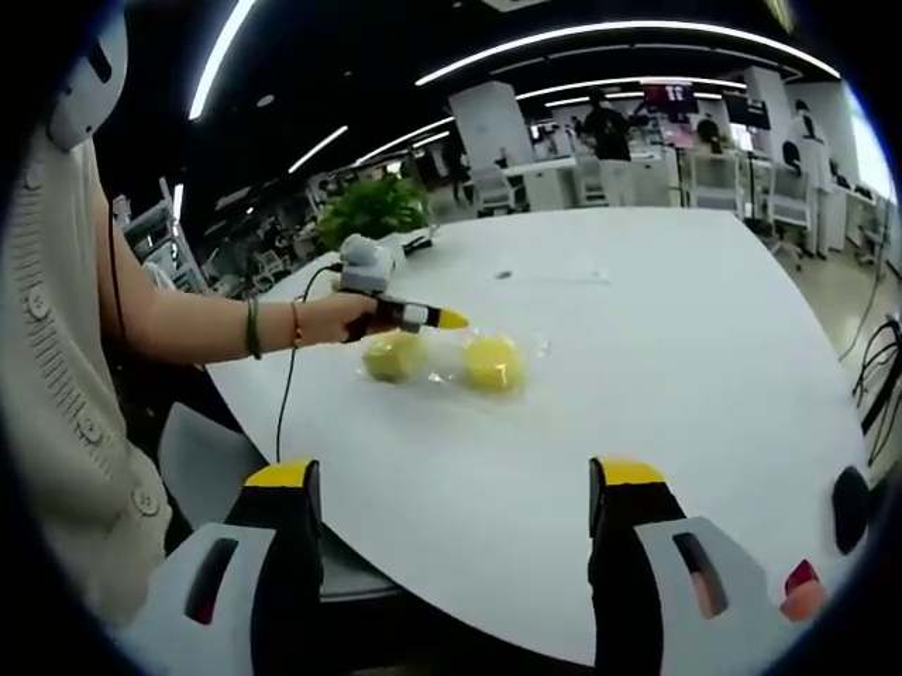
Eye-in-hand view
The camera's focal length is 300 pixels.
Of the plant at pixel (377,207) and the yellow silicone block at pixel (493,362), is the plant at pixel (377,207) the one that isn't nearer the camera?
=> yes
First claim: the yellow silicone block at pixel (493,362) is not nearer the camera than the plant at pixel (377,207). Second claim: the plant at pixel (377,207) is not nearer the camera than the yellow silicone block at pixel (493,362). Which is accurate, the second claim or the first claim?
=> the second claim
